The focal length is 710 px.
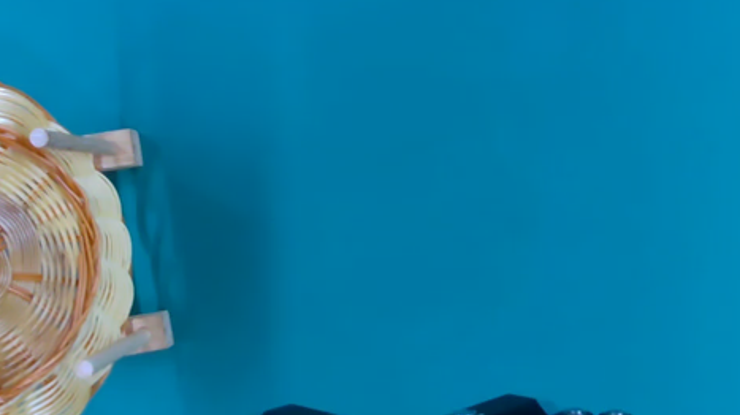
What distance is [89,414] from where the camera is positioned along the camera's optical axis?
444 mm

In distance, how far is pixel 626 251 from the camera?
0.434 metres

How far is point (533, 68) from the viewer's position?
437mm

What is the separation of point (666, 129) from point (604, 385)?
16.3 cm

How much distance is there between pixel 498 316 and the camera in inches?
17.17

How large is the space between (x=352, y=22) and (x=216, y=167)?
121 millimetres

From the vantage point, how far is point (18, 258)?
13.81 inches

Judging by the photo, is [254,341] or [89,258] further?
[254,341]

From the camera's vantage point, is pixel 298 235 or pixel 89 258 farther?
pixel 298 235

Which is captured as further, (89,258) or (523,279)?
(523,279)

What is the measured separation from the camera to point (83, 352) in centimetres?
36.7

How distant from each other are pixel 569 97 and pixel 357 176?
139 millimetres

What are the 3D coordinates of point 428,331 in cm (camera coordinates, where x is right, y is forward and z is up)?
(3.6, 43.7, -7.7)

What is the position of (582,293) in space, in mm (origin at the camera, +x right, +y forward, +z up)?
(131, 435, -53)

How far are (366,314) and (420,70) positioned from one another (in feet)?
0.503

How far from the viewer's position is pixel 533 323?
1.429 ft

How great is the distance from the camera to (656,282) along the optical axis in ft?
1.423

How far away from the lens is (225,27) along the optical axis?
442 millimetres

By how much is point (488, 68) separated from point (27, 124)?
0.256 metres

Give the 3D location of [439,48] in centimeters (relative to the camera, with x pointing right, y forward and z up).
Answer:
(4.3, 43.9, 9.8)

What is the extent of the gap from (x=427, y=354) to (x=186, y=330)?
14.7 centimetres
